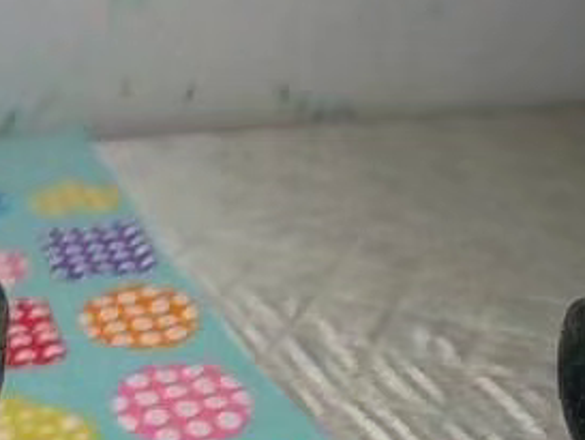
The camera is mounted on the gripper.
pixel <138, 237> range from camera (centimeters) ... 105.7
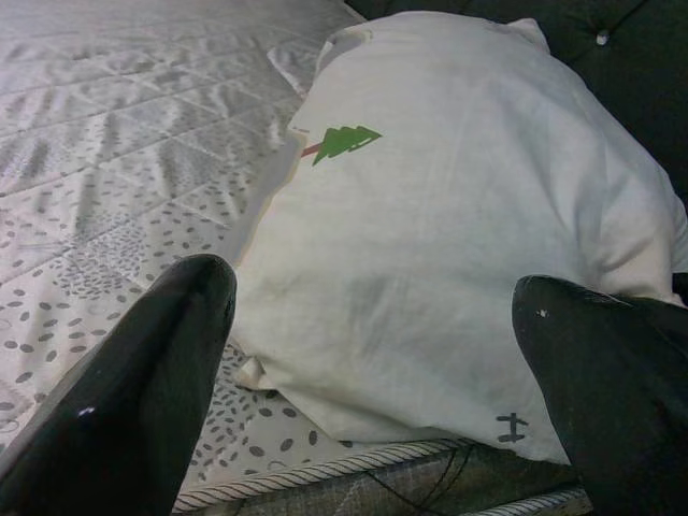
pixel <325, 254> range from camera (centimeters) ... 24.5
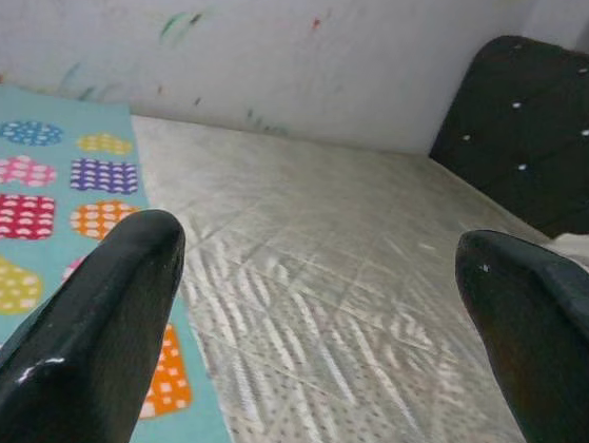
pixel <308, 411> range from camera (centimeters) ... 53.7
